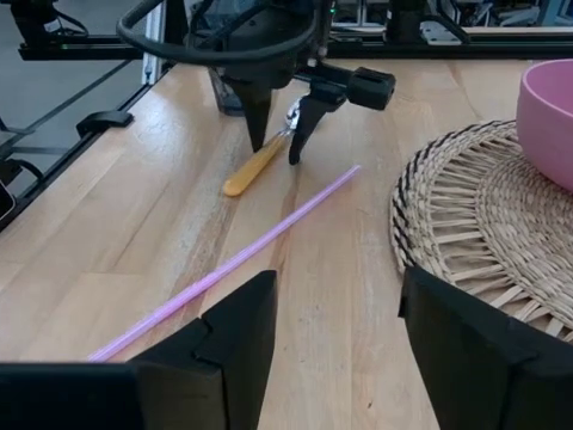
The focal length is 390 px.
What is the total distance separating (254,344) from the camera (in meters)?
0.077

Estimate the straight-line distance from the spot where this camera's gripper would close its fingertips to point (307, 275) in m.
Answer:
0.154

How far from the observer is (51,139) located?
7.365 ft

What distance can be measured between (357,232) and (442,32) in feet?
1.539

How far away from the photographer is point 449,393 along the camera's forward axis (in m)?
0.078

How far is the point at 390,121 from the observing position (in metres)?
0.431

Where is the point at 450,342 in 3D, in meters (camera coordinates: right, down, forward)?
(0.033, 0.026, 0.076)

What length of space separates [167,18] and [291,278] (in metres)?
0.508

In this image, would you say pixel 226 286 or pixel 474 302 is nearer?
pixel 474 302

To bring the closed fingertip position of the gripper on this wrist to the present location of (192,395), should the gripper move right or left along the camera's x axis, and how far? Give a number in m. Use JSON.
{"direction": "left", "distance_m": 0.026}

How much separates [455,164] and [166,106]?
1.150 ft

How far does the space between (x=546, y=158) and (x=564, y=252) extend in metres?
0.075

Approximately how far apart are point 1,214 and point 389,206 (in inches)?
12.24

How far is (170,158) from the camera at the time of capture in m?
0.393

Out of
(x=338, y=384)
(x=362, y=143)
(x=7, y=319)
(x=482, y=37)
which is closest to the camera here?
(x=338, y=384)

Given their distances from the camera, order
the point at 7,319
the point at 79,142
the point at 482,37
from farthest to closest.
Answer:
the point at 482,37, the point at 79,142, the point at 7,319

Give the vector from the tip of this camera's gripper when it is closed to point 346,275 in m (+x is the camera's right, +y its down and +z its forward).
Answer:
(0.026, 0.021, 0.150)

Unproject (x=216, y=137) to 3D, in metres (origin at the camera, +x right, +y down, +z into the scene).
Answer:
(-0.075, -0.083, 0.421)

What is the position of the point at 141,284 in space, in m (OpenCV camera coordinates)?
(-0.097, 0.047, 0.262)

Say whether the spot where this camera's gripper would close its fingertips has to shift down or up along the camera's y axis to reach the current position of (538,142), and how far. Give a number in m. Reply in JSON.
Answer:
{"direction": "up", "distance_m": 0.073}

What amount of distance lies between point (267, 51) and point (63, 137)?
238.5 cm

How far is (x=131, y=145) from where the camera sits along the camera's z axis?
418 mm

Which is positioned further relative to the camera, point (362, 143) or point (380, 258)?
point (362, 143)

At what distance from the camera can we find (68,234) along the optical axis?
307 millimetres

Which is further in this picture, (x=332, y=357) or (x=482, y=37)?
(x=482, y=37)

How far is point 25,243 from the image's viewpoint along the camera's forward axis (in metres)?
0.302

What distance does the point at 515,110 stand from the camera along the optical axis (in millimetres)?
439
